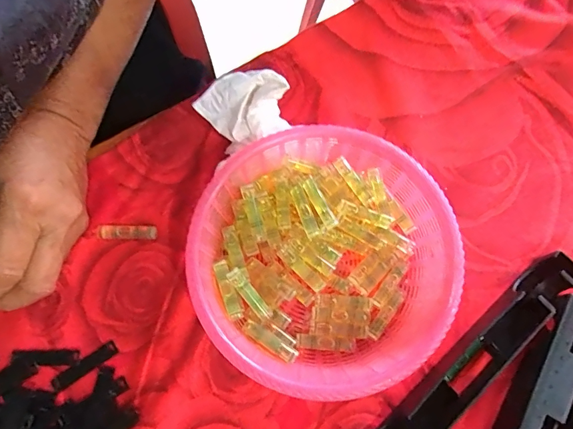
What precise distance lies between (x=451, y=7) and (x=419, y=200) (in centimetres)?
20.3

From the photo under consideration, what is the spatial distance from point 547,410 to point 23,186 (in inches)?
13.56

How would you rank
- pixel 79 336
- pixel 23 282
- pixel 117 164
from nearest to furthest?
pixel 23 282
pixel 79 336
pixel 117 164

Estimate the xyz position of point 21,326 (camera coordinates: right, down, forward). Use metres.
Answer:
(-0.183, 0.078, 0.289)

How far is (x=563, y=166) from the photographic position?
12.92 inches

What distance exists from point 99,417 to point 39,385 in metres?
0.048

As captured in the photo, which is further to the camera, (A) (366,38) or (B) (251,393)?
(A) (366,38)

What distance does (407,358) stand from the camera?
0.810 ft

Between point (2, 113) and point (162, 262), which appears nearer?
point (2, 113)

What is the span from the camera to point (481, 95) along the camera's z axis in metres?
0.341

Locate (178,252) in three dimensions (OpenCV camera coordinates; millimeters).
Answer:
(-80, 28, 307)

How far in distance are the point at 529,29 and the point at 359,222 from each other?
0.243 meters

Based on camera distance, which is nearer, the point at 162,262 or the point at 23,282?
the point at 23,282

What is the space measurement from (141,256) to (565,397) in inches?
11.72

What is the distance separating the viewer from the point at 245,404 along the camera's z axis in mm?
281

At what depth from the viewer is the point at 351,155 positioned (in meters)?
0.297

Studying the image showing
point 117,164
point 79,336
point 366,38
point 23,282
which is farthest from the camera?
point 366,38

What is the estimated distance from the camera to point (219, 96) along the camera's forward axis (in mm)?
284

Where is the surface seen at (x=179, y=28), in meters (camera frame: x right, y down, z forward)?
(-0.115, -0.200, 0.445)

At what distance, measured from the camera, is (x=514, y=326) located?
0.921 ft

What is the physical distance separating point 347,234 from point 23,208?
0.205 m

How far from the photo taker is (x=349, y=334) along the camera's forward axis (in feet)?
0.932

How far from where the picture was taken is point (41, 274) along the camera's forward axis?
261mm
